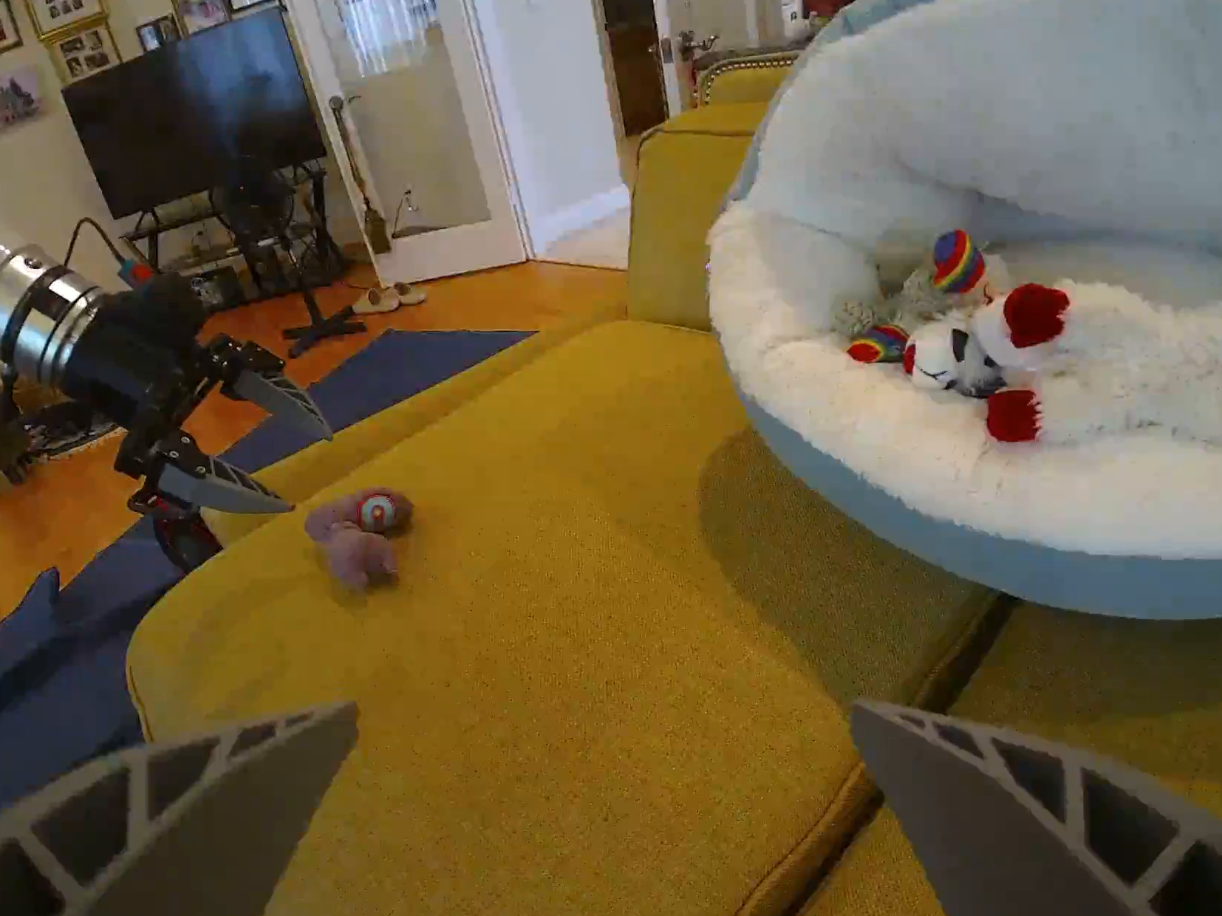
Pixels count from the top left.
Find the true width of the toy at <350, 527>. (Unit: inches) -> About 3.0 in.
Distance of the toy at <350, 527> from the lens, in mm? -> About 560 mm.
